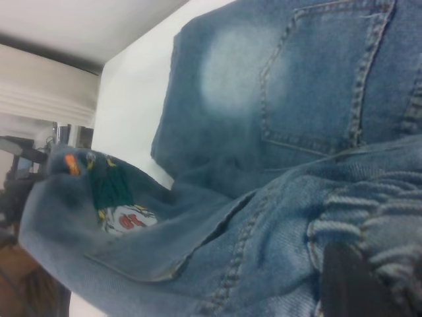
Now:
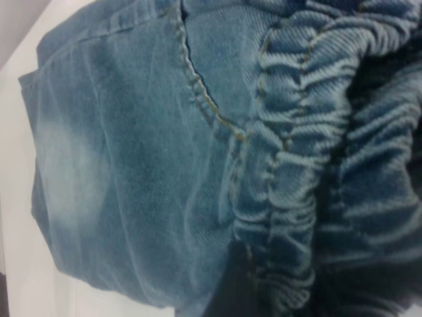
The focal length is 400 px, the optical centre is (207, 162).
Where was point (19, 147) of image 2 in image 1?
[126, 117]
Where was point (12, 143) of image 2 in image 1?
[117, 114]
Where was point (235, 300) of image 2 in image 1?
on the gripper
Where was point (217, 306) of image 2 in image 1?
on the gripper
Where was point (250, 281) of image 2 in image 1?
on the gripper
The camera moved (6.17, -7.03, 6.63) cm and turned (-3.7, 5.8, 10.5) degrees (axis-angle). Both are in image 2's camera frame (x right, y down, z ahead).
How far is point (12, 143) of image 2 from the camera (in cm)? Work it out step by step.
Same point in image 1: (117, 114)
Lens distortion: small
With the camera's turn undone = (117, 114) rotated by (3.7, -5.8, -10.5) degrees = (62, 108)
Shift in x = 62 - 12 = 50 px
Pixels from centre = 62 - 207 = -145 px
Depth = (focal length * move right - pixels from centre * move ahead) / shift = (400 * 6.17 - (-145) * 6.63) / 50 = (2468 - (-961.35)) / 50 = 3429.35 / 50 = 68.6 cm
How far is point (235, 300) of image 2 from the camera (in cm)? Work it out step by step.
Same point in image 1: it moves with the camera, so can't triangulate
Estimated depth: about 8.9 cm
